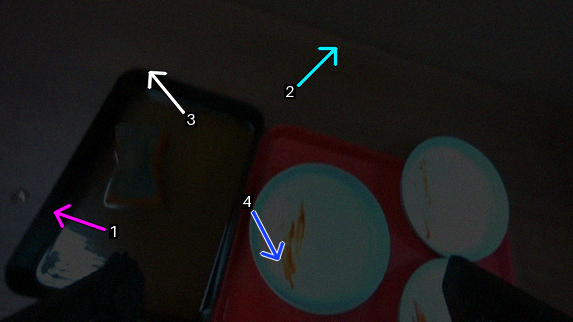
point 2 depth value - 55.2 cm
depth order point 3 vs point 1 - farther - point 3
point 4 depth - 37.0 cm
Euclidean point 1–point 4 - 24.5 cm
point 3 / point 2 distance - 32.1 cm
